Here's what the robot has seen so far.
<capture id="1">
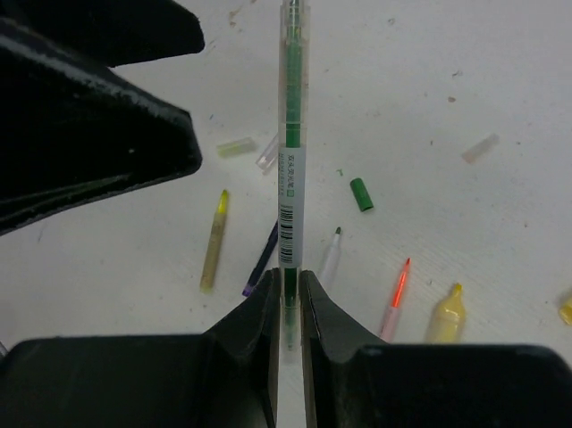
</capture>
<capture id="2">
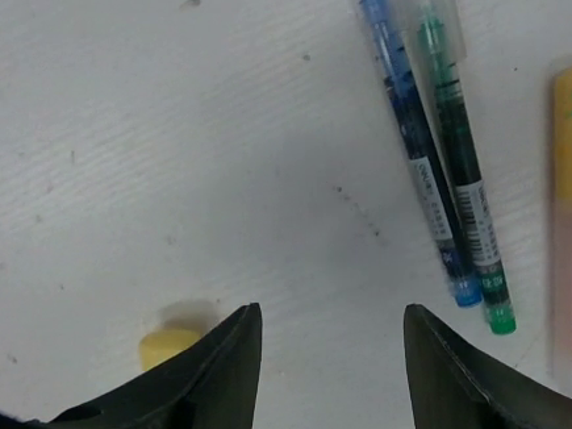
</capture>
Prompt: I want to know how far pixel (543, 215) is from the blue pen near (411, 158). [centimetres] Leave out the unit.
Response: 5.3

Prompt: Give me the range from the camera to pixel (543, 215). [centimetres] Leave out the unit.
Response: 17.5

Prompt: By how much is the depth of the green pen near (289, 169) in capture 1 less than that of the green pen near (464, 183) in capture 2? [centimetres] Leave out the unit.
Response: 5.0

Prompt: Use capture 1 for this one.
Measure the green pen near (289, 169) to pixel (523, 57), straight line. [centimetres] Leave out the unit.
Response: 32.7

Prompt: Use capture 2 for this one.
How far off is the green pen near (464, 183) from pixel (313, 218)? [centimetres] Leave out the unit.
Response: 5.5

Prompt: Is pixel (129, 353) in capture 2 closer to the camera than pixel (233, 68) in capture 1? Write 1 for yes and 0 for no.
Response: 1

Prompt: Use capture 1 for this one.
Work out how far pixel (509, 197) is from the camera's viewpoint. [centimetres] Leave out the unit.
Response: 30.4

